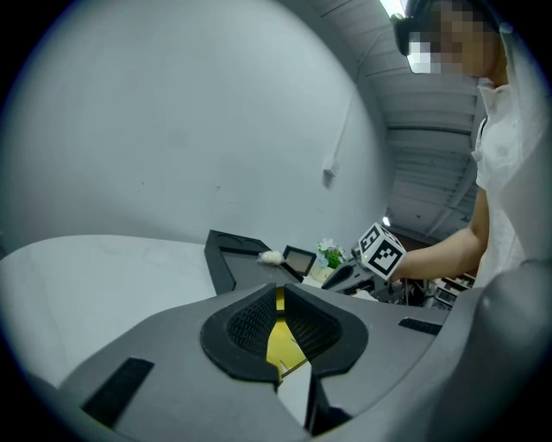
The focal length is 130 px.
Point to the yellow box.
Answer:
[281, 342]

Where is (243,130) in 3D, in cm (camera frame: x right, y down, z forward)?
(-13.3, -33.0, 41.7)

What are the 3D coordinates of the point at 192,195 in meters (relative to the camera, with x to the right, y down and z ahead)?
(-0.293, -0.083, 0.389)

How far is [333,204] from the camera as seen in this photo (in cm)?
86.2

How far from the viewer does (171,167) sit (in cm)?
32.4

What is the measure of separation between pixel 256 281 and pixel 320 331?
0.731ft

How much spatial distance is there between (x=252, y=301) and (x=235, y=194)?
454mm

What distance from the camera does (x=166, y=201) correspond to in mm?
343

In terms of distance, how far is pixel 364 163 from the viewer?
101.0cm

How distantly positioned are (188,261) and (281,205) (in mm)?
442

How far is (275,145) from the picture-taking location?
1.664 feet

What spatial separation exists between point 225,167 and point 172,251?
1.057 feet

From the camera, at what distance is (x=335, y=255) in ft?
1.714

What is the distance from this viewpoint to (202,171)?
385 mm

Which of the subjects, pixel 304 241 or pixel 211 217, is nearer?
pixel 211 217

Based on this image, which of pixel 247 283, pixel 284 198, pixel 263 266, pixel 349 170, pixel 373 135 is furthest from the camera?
pixel 373 135

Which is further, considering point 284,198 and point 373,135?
point 373,135

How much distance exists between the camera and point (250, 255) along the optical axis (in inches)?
14.93
